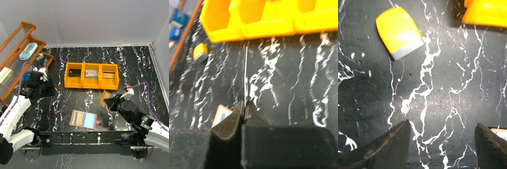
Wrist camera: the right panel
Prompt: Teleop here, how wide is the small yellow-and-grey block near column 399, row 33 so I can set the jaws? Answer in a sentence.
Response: A grasp on the small yellow-and-grey block near column 399, row 33 requires a jaw opening of about 1.7 inches.

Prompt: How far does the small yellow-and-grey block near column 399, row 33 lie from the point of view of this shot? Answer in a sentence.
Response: In this image, the depth of the small yellow-and-grey block near column 399, row 33 is roughly 8.5 inches.

